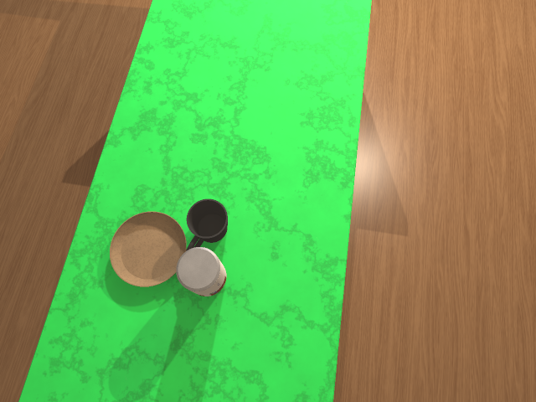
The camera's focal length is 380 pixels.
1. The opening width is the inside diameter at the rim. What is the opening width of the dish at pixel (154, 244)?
0.145 meters
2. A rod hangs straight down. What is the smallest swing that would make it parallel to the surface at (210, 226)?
90 deg
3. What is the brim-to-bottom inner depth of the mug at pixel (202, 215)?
0.067 meters
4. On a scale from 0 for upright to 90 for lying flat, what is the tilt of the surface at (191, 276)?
90 deg
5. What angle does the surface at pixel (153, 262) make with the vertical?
90 deg
